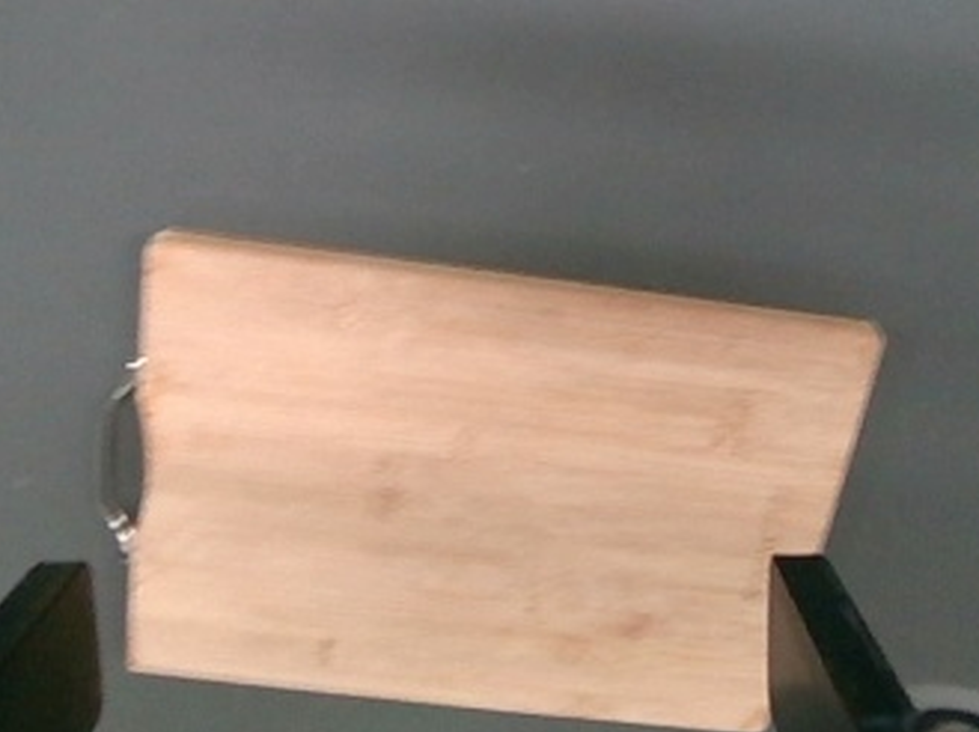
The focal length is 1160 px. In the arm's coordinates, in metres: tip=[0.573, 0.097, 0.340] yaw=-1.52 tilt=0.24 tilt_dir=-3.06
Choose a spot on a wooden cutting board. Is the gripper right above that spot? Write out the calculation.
Wooden cutting board: pixel (486, 498)
Where the gripper would land: (476, 82)
Error right in the image ~ -0.001 m
Error up in the image ~ -0.201 m
Image right, in the arm's axes = (cos(yaw), sin(yaw)) = (cos(-1.52), sin(-1.52)) = (0.051, -0.999)
Image up, in the arm's axes = (-sin(yaw), cos(yaw)) = (0.999, 0.051)
Move = error right * image right + error up * image up = -0.001 * (0.051, -0.999) + (-0.201) * (0.999, 0.051) = (-0.201, -0.009) m
Target = tip + move = (0.573, 0.097) + (-0.201, -0.009) = (0.372, 0.088) m
Distance to move = sqrt((-0.201)**2 + (-0.009)**2) = 0.201 m
Lined up (within 0.02 m)? 0.201 >= 0.02, so no
